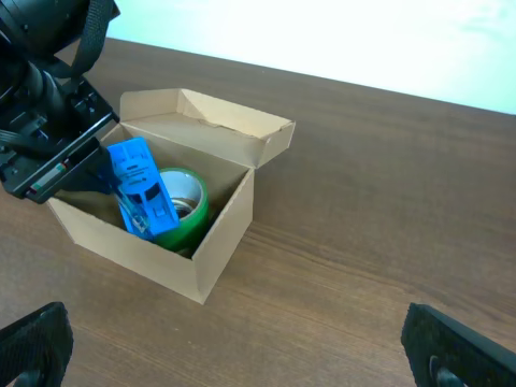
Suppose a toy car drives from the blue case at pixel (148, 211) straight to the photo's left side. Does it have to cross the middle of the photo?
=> no
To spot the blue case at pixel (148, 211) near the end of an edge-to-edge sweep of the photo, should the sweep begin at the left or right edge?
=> right
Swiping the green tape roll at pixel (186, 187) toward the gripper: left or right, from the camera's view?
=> right
